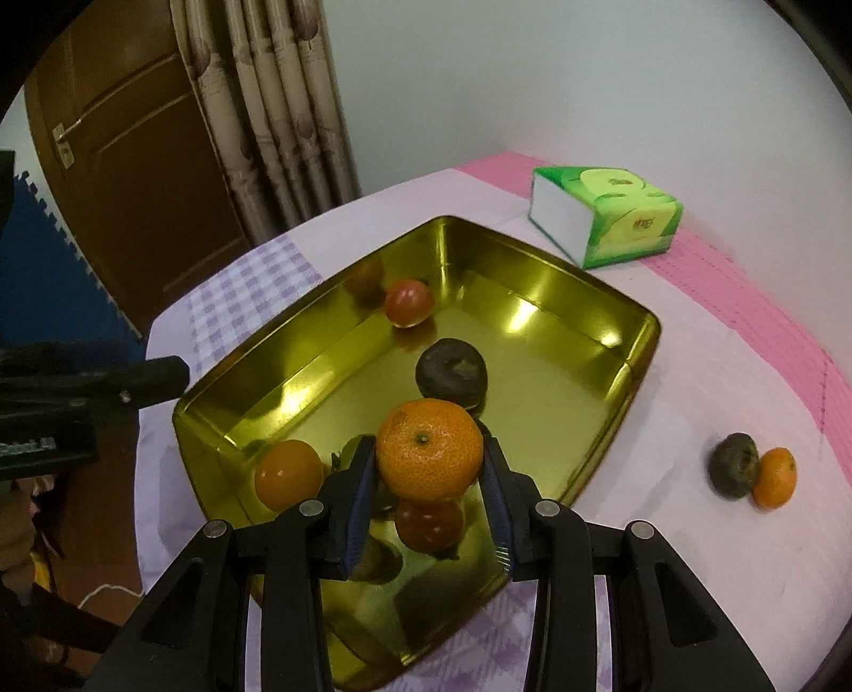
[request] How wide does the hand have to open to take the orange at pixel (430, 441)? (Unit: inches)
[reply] roughly 1.4 inches
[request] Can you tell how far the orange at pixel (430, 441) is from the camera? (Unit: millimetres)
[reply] The camera is 100 millimetres from the orange at pixel (430, 441).
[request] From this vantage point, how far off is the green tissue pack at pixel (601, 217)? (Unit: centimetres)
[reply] About 21.3 centimetres from the camera.
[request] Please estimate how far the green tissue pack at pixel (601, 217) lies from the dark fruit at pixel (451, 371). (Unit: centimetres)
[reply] Straight line: 17.6 centimetres.
